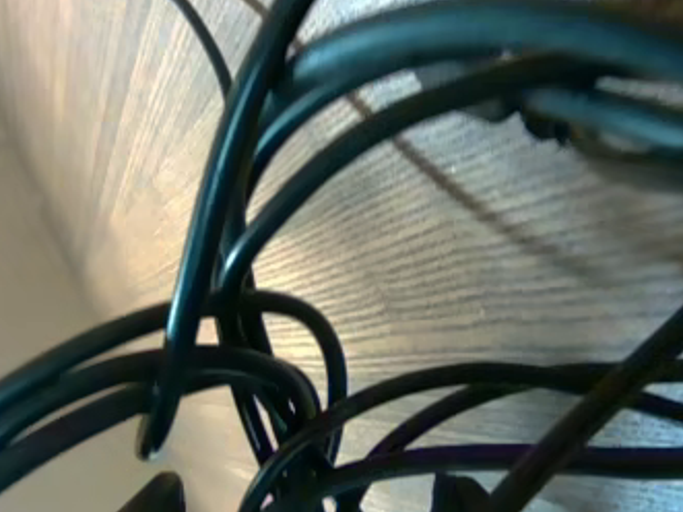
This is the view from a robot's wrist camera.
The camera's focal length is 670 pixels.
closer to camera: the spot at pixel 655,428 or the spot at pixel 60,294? the spot at pixel 655,428
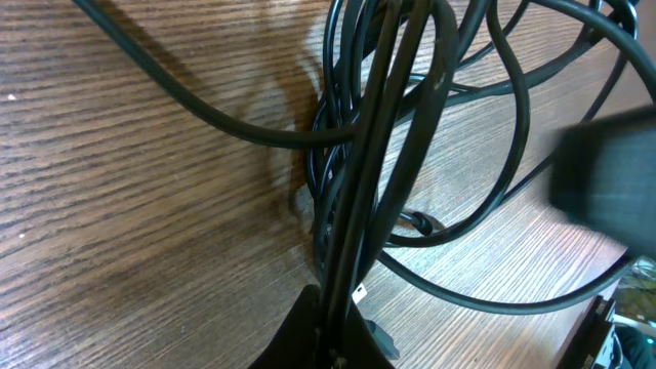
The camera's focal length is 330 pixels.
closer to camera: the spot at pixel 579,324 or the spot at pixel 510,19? the spot at pixel 510,19
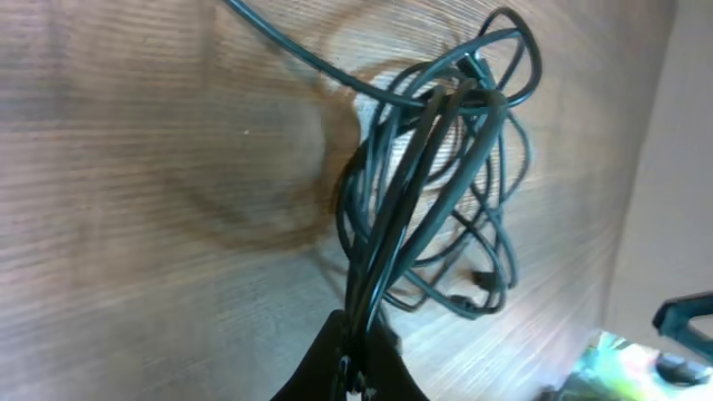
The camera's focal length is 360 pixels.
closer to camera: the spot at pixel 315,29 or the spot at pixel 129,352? the spot at pixel 129,352
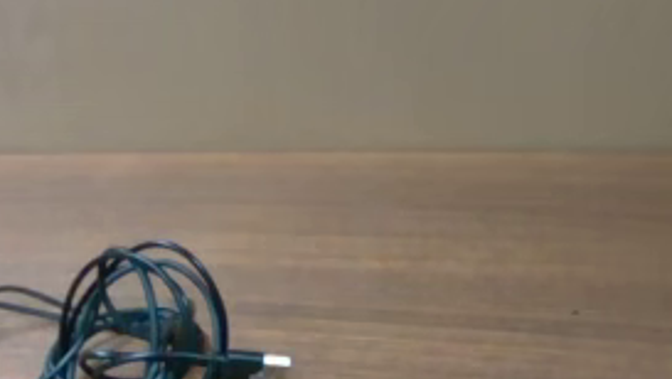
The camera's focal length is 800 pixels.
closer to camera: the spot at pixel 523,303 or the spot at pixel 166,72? the spot at pixel 523,303
